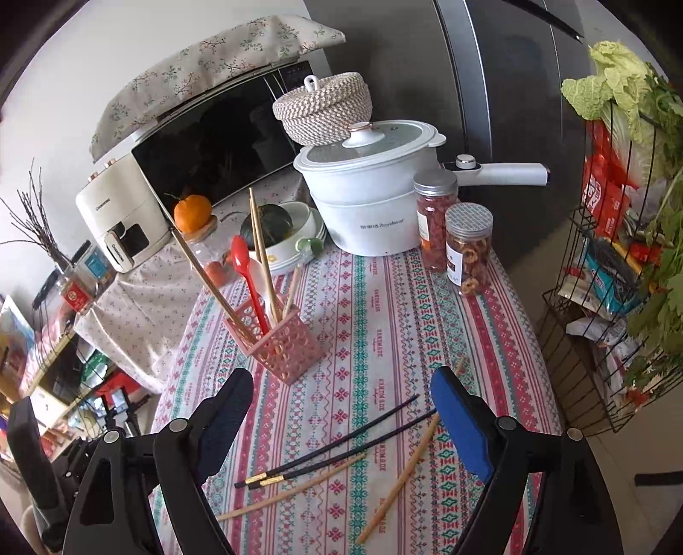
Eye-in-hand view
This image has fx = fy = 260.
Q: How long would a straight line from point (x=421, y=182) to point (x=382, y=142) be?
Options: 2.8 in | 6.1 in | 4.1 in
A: 4.1 in
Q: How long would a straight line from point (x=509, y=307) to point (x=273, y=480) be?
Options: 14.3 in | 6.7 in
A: 14.3 in
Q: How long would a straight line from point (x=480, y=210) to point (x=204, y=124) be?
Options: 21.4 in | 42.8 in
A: 21.4 in
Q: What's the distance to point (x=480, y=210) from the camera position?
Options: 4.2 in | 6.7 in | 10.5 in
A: 10.5 in
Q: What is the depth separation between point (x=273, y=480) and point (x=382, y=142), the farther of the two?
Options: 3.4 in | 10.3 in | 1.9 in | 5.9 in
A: 3.4 in
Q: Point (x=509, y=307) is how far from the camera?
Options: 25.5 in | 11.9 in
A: 11.9 in
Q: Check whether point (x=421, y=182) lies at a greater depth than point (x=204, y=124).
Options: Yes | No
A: No
